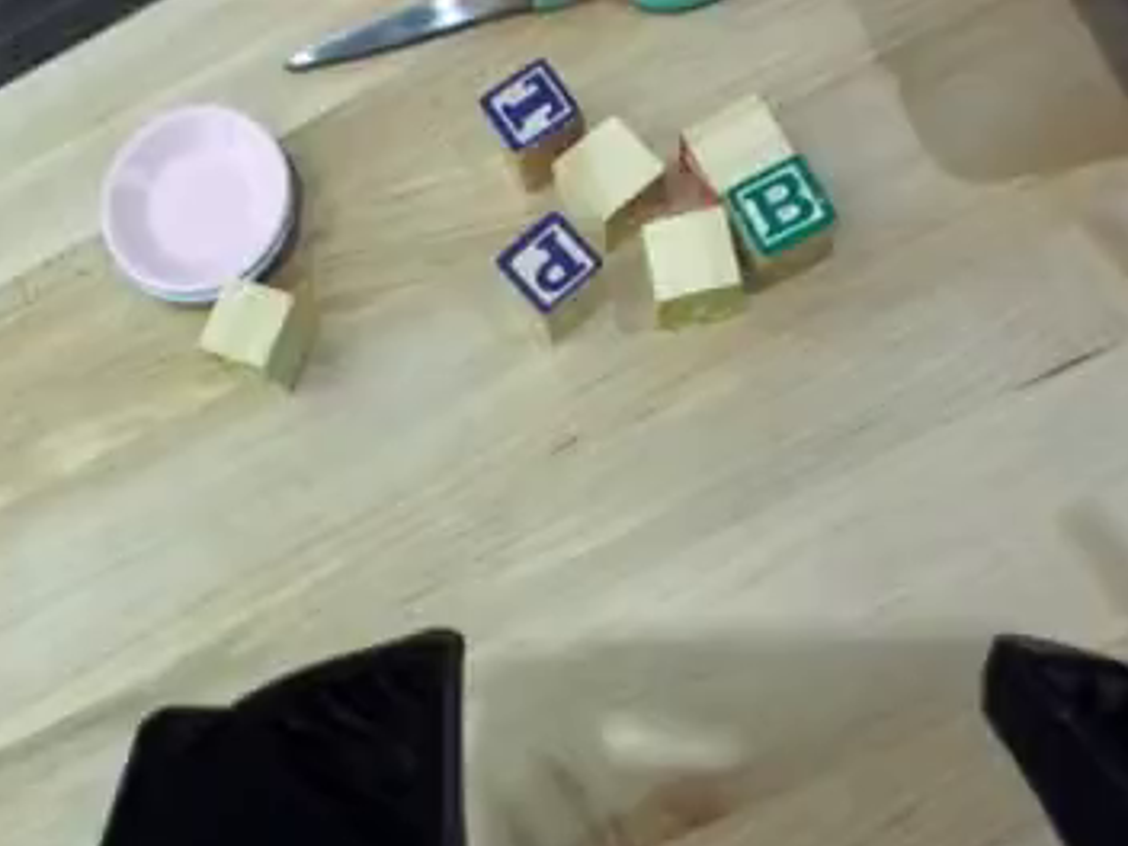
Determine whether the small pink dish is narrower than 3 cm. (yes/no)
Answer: no
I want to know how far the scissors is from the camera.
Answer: ~48.2 cm
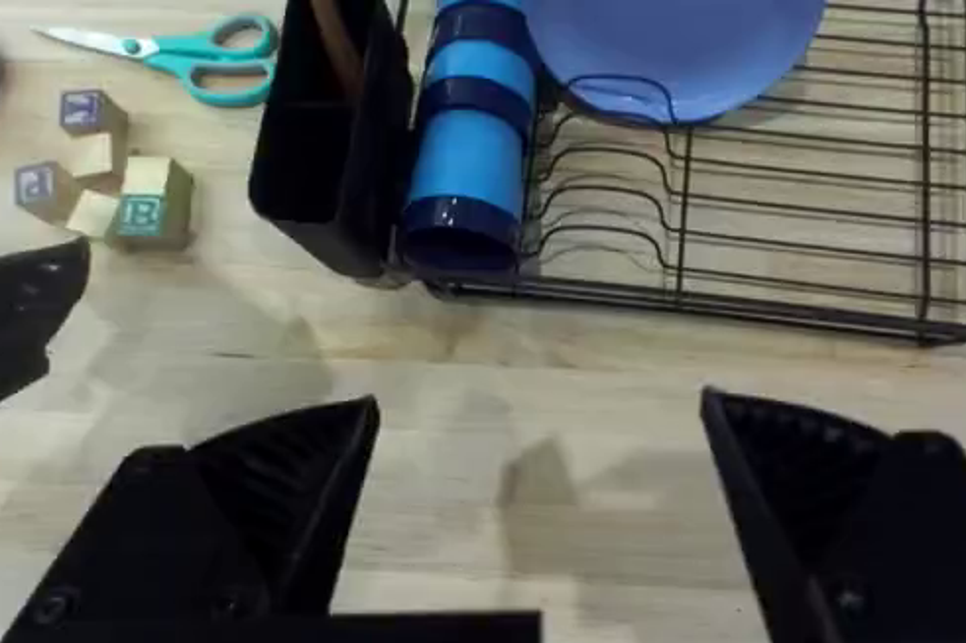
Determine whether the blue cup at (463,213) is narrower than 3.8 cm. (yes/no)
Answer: no
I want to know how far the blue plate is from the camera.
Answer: ~47.2 cm
